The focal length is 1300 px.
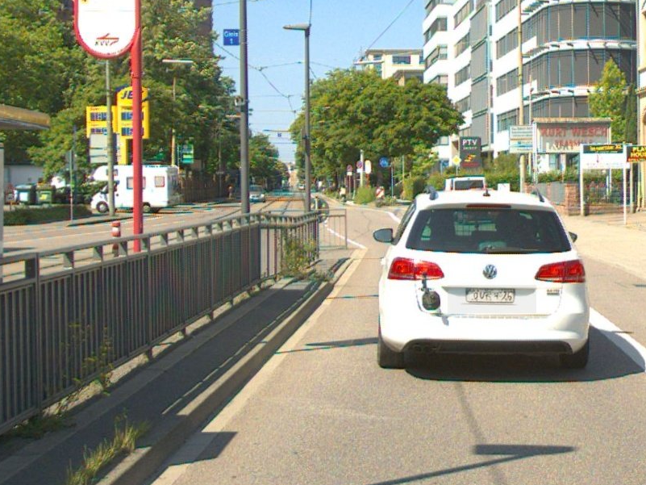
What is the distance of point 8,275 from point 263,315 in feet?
21.3

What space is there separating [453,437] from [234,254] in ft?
23.0

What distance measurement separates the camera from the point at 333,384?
32.4 feet

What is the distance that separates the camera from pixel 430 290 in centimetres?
931

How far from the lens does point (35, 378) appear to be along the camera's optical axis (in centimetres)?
747

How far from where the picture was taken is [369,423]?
8.27 m

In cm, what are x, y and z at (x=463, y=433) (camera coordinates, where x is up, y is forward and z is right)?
(-110, 785, 84)

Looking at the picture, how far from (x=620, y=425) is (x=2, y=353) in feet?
12.1

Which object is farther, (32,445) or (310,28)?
(310,28)

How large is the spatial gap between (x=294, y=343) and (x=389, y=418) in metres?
4.01

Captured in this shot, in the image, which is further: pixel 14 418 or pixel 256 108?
pixel 256 108

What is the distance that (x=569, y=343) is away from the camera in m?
9.39

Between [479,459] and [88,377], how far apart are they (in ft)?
8.77

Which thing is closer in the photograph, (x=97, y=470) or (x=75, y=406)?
(x=97, y=470)

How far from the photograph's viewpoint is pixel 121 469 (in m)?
6.56

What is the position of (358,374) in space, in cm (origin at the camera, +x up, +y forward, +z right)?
(-99, 1042, 29)

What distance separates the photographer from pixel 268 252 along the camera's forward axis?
58.5 feet

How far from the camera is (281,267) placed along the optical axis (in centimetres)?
1930

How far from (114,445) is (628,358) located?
5.66m

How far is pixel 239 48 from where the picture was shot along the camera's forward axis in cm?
1744

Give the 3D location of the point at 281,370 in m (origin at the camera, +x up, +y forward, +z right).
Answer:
(-0.98, 10.61, -0.32)

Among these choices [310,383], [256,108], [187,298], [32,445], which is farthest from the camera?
[256,108]

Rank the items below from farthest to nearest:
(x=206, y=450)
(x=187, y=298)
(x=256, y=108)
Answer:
(x=256, y=108), (x=187, y=298), (x=206, y=450)
